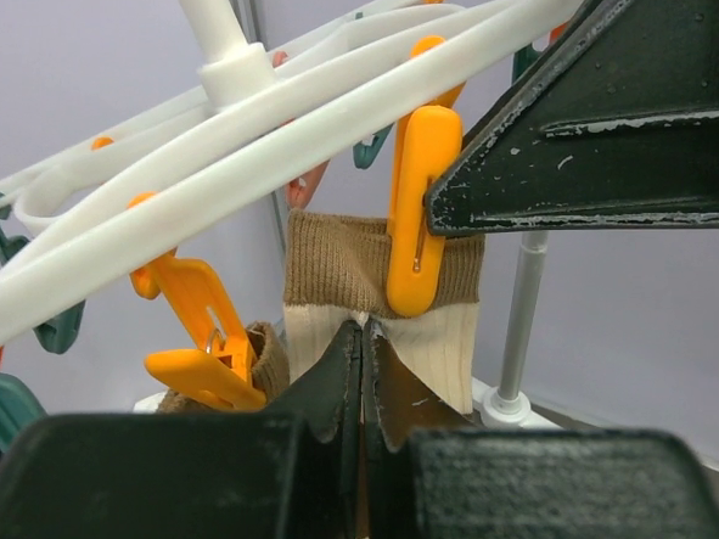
Ranking point (x=344, y=177) and point (x=74, y=346) by distance from the camera, which comes out farther? point (x=344, y=177)
What is the Euclidean distance between point (x=274, y=275) and point (x=74, y=346)? (Unit: millimeters) Roughly is fine. Just the number. 320
Depth estimate for point (x=417, y=336), please. (Unit: millimeters) Roughly is fine. Just the number. 155
How much distance separates the camera from point (x=641, y=409)? (Unit: millimeters) Roughly is fine. Just the number. 552
What distance is point (x=582, y=323) from the camera at? (Unit: millimeters) Roughly is fine. Just the number. 545
For this image, determine the depth of point (x=139, y=207). (Unit: millimeters) Roughly is fine. Just the number. 110
Let me check the distance from point (x=582, y=323) to point (x=641, y=409). (Unit: millimeters) Roughly is fine. Just the number. 127
